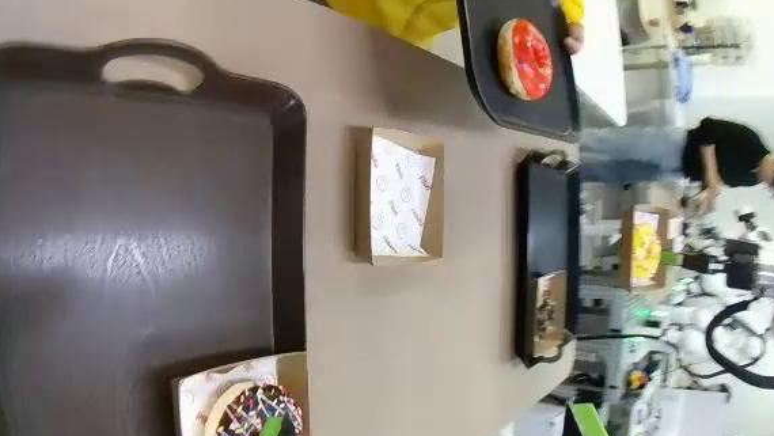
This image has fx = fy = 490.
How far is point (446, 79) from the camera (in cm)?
63.8
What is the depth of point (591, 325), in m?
2.599
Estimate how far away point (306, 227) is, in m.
0.422
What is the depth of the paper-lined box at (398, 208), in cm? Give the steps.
True size ≈ 15.3 cm
Edge pixels: (398, 264), (400, 132)
Size in the image = √((400 − 398)² + (264 − 132)²) = 132 px
Distance = focal length × true size / size in the image = 490 × 15.3 / 132 = 56.8 cm
